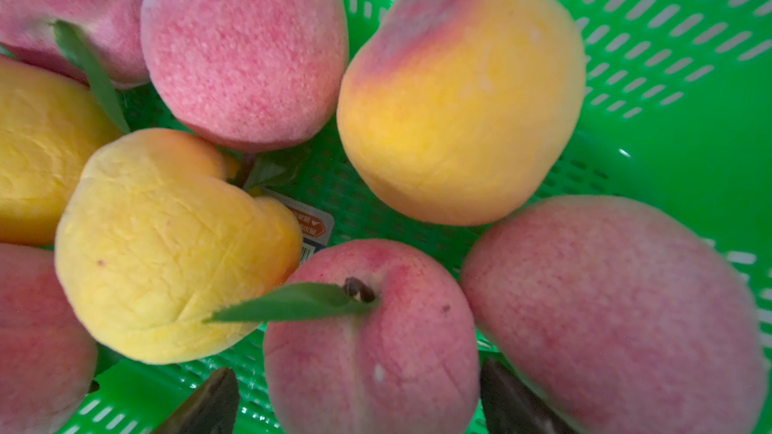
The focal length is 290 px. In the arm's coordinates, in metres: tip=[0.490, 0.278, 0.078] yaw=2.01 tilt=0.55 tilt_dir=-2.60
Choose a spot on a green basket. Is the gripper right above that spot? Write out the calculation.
Green basket: at (678, 142)
Where the gripper would land: (360, 383)
Error right in the image ≈ 0.130 m
Error up in the image ≈ 0.081 m
Image right, in the arm's axes = (cos(yaw), sin(yaw)) = (cos(2.01), sin(2.01)) = (-0.425, 0.905)
Image up, in the arm's axes = (-sin(yaw), cos(yaw)) = (-0.905, -0.425)
Move = error right × image right + error up × image up = 0.130 × (-0.425, 0.905) + 0.081 × (-0.905, -0.425) = (-0.129, 0.083) m
Target = tip + move = (0.490, 0.278) + (-0.129, 0.083) = (0.361, 0.361) m
Distance to move = √((-0.129)² + 0.083²) = 0.153 m
Lined up (within 0.02 m)? 0.153 ≥ 0.02, so no
